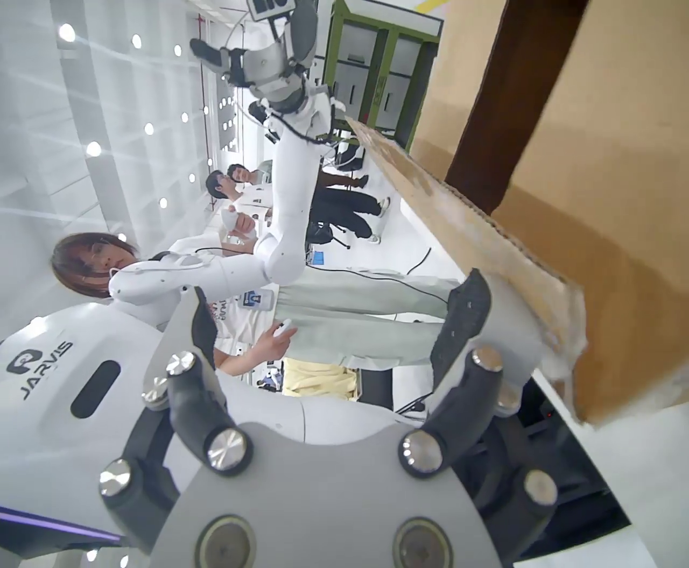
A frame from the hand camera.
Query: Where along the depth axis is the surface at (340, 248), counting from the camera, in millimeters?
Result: 3891
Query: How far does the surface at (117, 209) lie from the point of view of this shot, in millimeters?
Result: 4111
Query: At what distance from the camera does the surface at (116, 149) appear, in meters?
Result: 3.846
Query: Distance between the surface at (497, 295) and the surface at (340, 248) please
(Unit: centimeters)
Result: 383.3
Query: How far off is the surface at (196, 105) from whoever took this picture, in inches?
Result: 204.4
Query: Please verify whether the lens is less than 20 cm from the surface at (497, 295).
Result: yes
